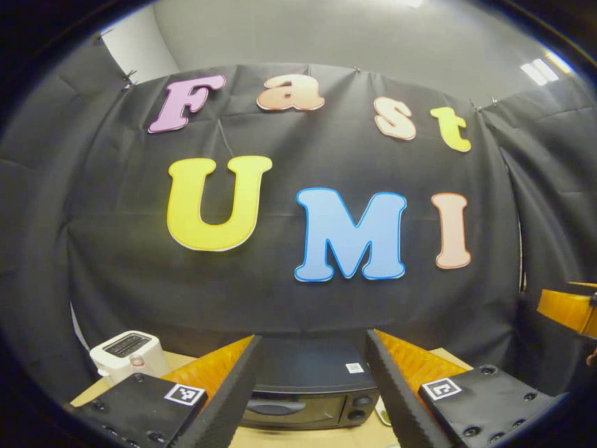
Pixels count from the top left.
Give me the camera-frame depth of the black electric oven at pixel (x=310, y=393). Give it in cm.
approx. 27.9 cm

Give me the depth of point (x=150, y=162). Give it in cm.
approx. 67.8 cm

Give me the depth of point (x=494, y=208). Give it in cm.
approx. 71.4 cm

